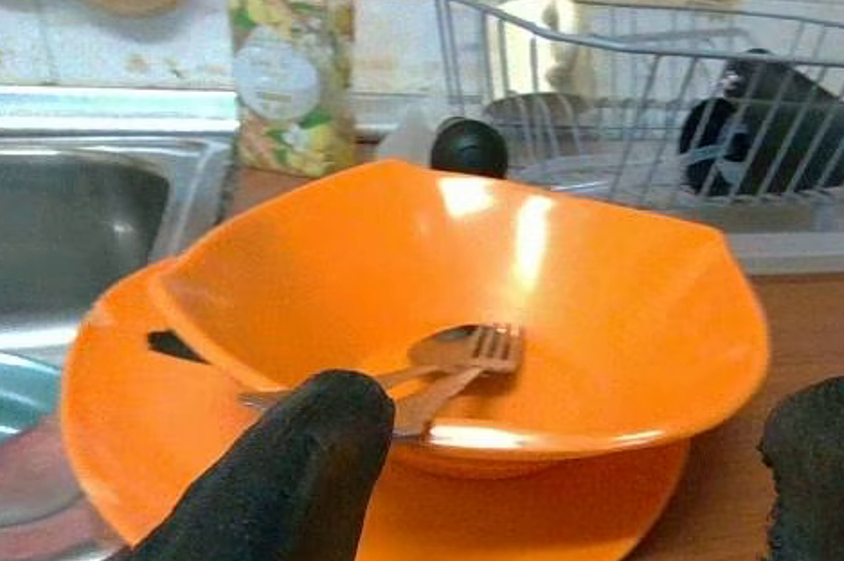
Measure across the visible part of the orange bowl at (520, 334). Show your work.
Actual size ~ 18.1 cm
Opposite edges: (161, 270), (762, 377)
Size in the image = sqrt((762 - 161)**2 + (377 - 270)**2) = 610 px
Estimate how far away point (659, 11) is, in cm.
66.8
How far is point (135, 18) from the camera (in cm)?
56.5
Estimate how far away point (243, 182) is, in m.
0.497
